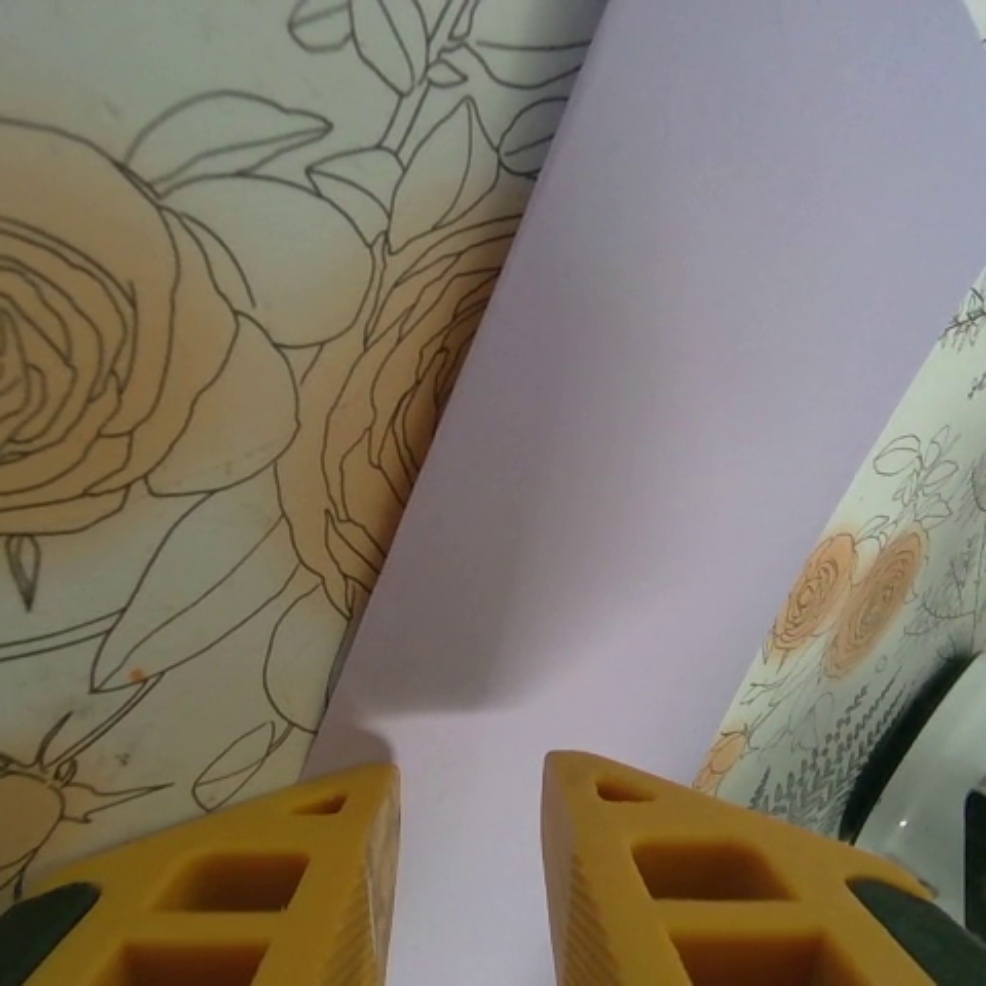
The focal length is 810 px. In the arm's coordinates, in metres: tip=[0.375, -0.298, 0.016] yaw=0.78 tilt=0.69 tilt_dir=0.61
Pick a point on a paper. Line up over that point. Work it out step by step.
Paper: at (777, 194)
Where the gripper would land: (438, 764)
Error right in the picture ≈ 0.048 m
Error up in the picture ≈ 0.059 m
Picture right, in the arm's axes = (cos(yaw), sin(yaw)) = (cos(0.78), sin(0.78)) = (0.711, 0.703)
Picture up, in the arm's axes = (-sin(yaw), cos(yaw)) = (-0.703, 0.711)
Move = error right × picture right + error up × picture up = 0.048 × (0.711, 0.703) + 0.059 × (-0.703, 0.711) = (-0.007, 0.076) m
Goal = tip + move = (0.375, -0.298) + (-0.007, 0.076) = (0.368, -0.222) m
Length of the move = √((-0.007)² + 0.076²) = 0.076 m
Lined up before moving (within 0.02 m)? 0.076 ≥ 0.02, so no
